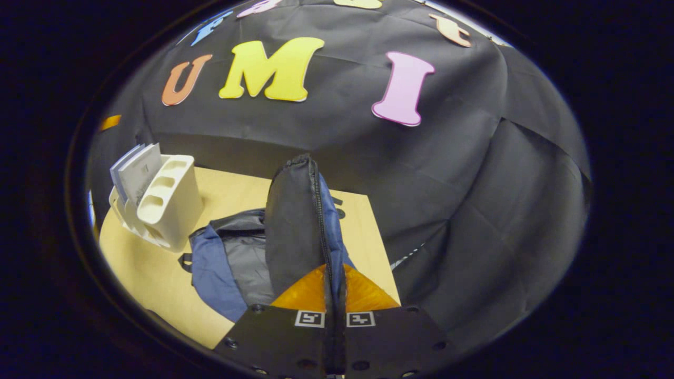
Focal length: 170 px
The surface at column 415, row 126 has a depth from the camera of 0.491 m.
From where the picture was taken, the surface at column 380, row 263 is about 0.471 m away.
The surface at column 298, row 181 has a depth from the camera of 0.160 m.
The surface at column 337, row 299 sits 0.097 m from the camera.
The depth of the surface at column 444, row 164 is 0.573 m.
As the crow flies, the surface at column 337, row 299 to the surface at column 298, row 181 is 0.118 m.
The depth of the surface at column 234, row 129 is 0.516 m.
